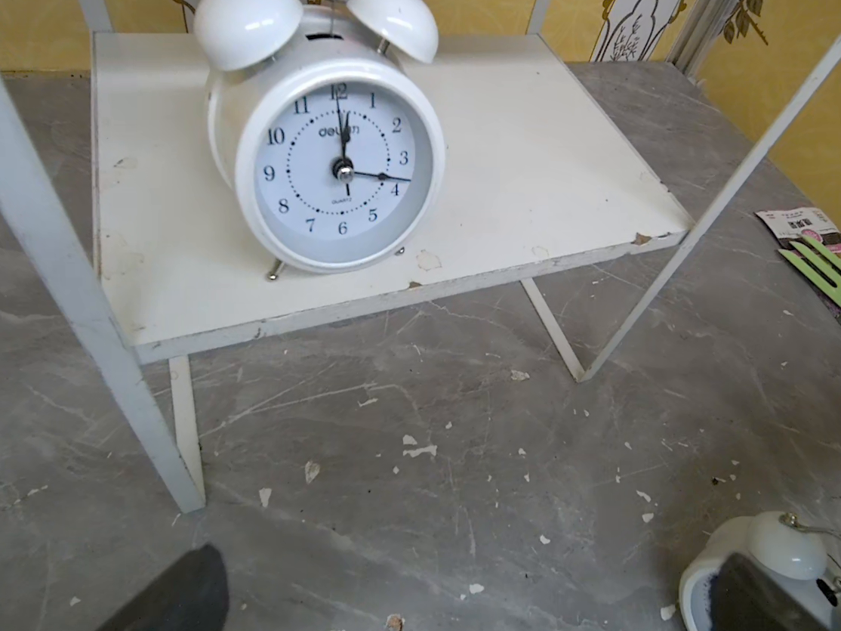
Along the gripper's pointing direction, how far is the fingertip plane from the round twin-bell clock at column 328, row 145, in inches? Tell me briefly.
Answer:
4.6 inches along the approach axis.
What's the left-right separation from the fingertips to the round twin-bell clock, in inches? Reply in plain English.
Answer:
1.7 inches to the left to line up with the round twin-bell clock.
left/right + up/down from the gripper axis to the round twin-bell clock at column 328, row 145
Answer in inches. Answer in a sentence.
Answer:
Aligning the claw with the round twin-bell clock at column 328, row 145 in the gripper's frame takes 1.7 inches to the left and 2.0 inches up.
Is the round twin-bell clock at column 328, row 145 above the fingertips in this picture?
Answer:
Yes.
